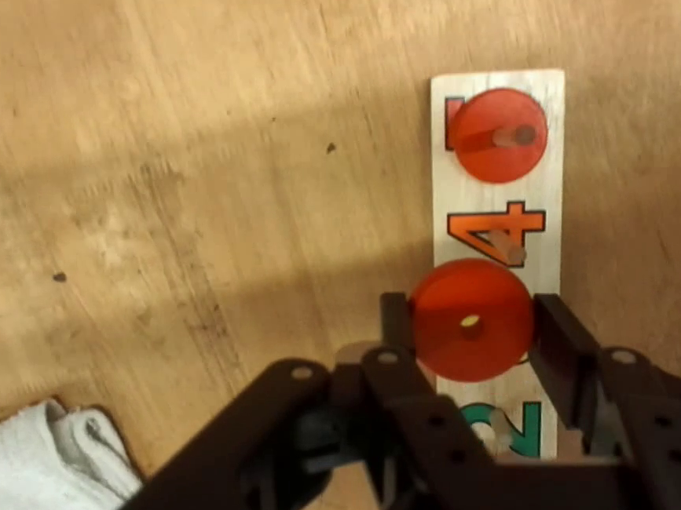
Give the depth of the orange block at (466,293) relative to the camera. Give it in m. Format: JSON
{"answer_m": 0.162}
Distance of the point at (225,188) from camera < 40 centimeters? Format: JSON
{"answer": true}
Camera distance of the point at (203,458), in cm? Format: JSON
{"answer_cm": 9.5}
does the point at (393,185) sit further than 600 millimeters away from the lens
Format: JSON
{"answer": false}
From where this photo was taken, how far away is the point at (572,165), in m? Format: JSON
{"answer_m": 0.242}
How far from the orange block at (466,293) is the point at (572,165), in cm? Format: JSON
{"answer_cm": 11.4}
